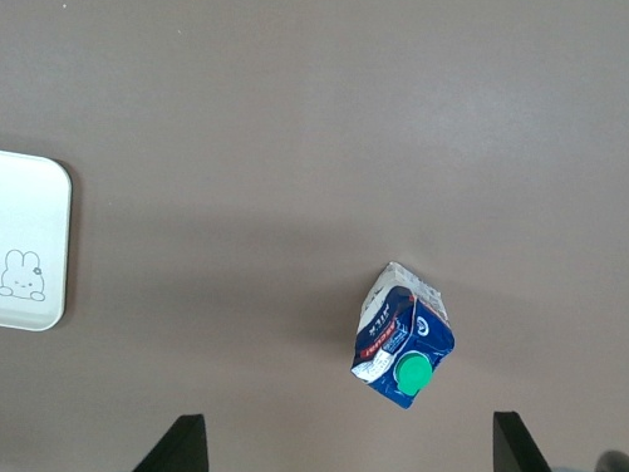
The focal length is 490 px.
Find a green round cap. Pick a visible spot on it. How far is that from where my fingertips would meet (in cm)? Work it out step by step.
Where the fingertips would meet: at (350, 421), depth ≈ 16.4 cm
Green round cap: at (413, 370), depth ≈ 42.1 cm
Ahead = object depth - fingertip depth = 42.1 - 16.4 = 25.7 cm
Right of the fingertips ≈ 3.8 cm
Down from the fingertips ≈ 5.0 cm
Straight-line distance = sqrt(ahead^2 + right^2 + down^2) = sqrt(25.7^2 + 3.8^2 + 5.0^2) = 26.5 cm
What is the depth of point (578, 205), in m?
0.60
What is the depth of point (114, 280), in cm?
61.5
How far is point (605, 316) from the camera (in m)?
0.62
